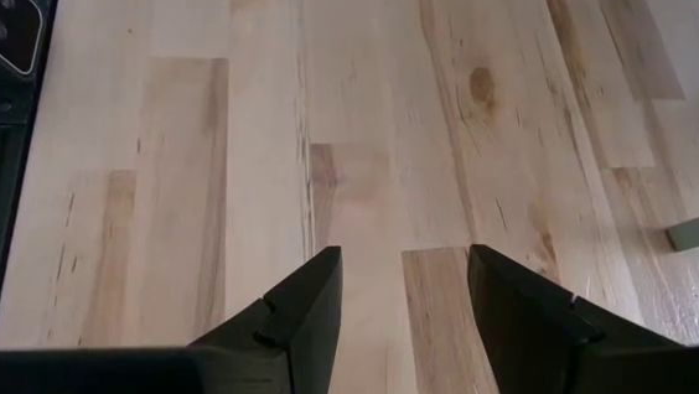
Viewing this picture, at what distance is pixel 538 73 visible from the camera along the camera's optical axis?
26.1 cm

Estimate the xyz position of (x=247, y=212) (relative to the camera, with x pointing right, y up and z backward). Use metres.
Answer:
(-0.052, -0.008, -0.212)

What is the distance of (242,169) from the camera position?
219 millimetres

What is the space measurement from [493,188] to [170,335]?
0.599 ft

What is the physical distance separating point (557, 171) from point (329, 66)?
6.01 inches

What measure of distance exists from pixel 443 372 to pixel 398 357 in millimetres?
23

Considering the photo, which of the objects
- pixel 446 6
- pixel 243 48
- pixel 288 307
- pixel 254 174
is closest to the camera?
pixel 288 307

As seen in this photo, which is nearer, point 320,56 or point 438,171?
point 438,171

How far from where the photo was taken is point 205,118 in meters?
0.228

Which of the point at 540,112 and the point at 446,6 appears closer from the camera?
the point at 540,112

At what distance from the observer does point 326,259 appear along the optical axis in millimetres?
97

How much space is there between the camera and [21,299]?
0.189 metres

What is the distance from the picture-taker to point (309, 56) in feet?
0.816

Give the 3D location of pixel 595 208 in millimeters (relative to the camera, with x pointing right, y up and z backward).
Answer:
(146, -7, -231)

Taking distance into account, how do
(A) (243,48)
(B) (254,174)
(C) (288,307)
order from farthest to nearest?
(A) (243,48) > (B) (254,174) > (C) (288,307)

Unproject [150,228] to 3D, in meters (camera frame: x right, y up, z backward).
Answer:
(-0.098, -0.016, -0.205)

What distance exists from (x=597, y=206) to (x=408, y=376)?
150mm

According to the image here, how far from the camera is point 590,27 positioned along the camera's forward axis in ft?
0.922

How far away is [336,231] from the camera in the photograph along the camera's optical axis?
21.2 cm

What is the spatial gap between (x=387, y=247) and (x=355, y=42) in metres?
0.133

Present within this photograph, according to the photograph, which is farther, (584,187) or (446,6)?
(446,6)

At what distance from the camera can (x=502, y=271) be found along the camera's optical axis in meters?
0.085
